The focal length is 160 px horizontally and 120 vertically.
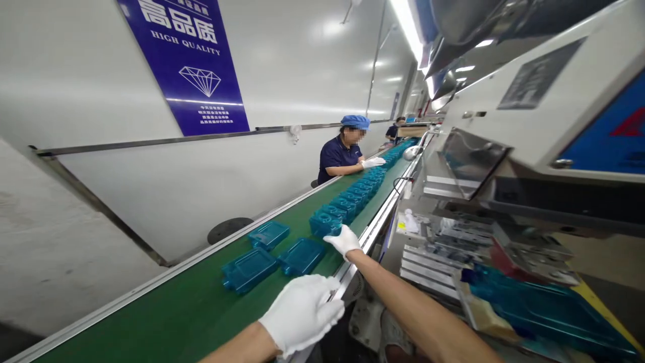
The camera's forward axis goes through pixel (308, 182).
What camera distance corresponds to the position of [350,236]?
457 millimetres

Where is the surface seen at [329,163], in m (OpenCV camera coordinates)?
(0.162, -0.198, 1.212)

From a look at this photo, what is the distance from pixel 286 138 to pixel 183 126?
1.064 metres

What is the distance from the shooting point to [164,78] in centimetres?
85.5

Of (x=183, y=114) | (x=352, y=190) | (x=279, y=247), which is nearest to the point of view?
(x=279, y=247)

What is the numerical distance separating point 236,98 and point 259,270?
1.437m

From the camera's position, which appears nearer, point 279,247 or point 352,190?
point 279,247

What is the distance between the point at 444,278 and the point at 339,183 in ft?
2.595

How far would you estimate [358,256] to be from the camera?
0.381 m

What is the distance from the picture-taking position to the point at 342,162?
1.245 meters

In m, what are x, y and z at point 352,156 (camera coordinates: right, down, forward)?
(0.387, -0.304, 1.386)

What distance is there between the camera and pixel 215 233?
123.4 cm

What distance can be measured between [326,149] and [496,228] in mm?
1073

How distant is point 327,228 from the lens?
482 millimetres

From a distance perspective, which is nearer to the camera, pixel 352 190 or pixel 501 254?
pixel 501 254

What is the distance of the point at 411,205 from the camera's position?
2.290 feet

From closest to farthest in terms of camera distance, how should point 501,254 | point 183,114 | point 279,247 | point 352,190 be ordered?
point 501,254 < point 279,247 < point 352,190 < point 183,114

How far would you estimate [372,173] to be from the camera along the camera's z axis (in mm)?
966

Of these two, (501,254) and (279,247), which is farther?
(279,247)

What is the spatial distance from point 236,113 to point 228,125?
145mm

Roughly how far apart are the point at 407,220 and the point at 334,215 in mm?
272

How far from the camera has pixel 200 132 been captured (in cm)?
111.2

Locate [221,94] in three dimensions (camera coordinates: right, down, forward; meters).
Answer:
(-0.609, -0.821, 1.095)
